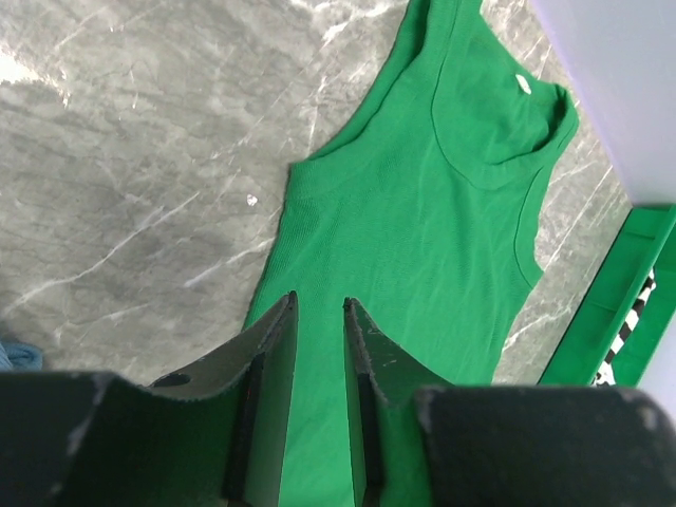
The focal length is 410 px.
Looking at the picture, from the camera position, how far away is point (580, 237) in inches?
21.98

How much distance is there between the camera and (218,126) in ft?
0.776

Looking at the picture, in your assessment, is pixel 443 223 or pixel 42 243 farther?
pixel 443 223

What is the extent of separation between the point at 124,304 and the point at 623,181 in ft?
2.142

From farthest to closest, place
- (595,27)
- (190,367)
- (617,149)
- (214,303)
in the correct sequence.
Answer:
(617,149) → (595,27) → (214,303) → (190,367)

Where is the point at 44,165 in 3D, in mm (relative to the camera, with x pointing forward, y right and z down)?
(194, -138, -43)

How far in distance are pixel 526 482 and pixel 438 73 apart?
33.9 cm

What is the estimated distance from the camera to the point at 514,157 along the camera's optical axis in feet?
1.362

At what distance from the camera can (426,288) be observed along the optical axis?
38.8 cm

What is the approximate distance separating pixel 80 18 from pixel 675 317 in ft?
3.082

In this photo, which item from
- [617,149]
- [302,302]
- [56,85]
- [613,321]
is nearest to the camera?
[56,85]

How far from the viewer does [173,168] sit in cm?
22.8

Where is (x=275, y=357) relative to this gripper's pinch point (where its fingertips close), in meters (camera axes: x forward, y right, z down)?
(-0.045, -0.010, 0.008)

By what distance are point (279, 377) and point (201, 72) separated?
181mm

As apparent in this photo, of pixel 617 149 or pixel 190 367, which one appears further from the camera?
pixel 617 149

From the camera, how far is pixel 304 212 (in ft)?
0.934

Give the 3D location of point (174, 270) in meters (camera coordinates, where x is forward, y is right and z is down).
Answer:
(0.245, -0.096, 0.009)

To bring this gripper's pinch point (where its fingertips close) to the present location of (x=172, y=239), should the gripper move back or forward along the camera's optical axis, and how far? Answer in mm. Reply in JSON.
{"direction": "forward", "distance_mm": 89}

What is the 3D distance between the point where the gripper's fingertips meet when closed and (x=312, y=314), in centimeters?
16.8

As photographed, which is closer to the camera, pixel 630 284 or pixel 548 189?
pixel 548 189

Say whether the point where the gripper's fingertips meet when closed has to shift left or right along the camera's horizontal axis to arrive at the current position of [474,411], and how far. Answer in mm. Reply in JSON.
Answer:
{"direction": "right", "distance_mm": 17}

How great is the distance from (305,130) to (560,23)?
285 mm

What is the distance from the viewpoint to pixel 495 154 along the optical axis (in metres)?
0.396

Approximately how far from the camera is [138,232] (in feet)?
0.744

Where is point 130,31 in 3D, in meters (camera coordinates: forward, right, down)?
(0.199, -0.100, -0.110)

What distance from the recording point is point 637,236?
0.611 m

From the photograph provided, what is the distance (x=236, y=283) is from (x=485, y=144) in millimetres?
262
